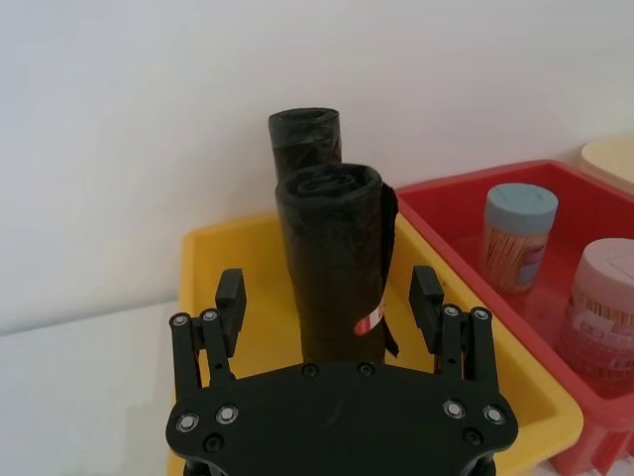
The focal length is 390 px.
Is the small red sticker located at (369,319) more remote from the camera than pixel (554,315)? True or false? False.
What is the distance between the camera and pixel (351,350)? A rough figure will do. 8 inches.
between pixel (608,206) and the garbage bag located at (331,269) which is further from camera Pixel (608,206).
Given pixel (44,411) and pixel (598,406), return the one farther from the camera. Pixel (44,411).
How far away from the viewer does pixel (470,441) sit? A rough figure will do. 4 inches.
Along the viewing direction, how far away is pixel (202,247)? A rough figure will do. 13 inches.
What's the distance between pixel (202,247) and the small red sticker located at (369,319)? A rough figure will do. 7 inches.
